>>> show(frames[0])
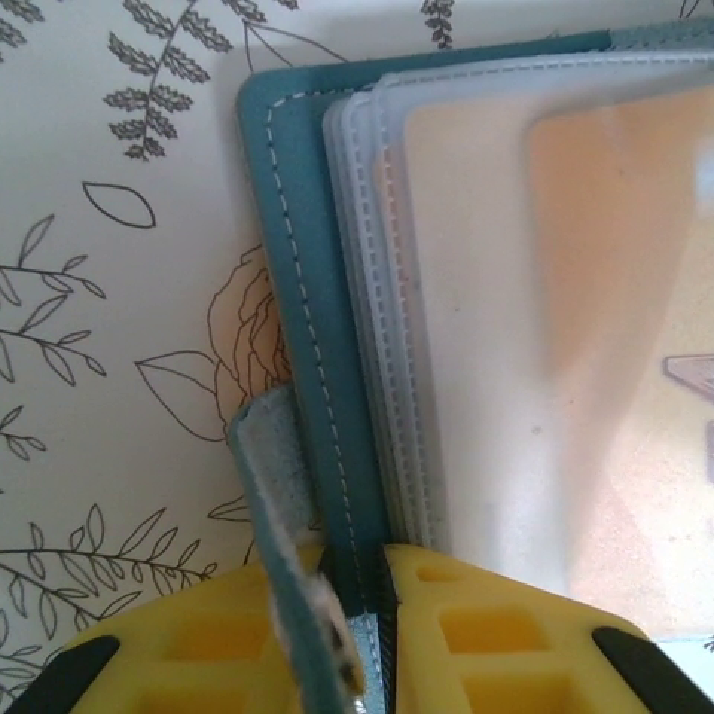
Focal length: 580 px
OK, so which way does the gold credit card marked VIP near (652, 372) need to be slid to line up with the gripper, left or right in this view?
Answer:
left
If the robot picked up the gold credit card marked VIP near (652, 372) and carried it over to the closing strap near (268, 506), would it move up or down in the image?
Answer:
down
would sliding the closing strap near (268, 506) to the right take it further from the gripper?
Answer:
nope
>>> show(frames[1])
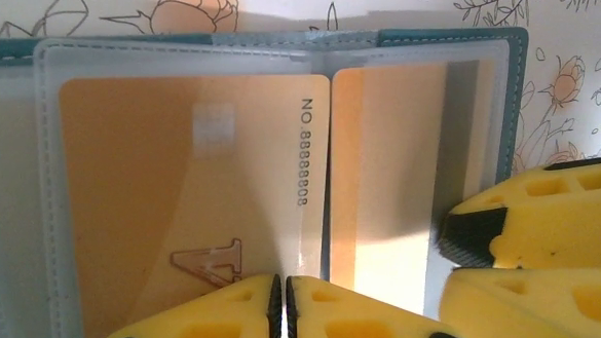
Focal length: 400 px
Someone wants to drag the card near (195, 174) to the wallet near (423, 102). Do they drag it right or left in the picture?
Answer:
right
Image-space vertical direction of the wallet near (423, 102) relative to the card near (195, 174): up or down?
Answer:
up
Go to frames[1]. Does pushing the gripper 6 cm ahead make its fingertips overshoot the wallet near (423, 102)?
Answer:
yep
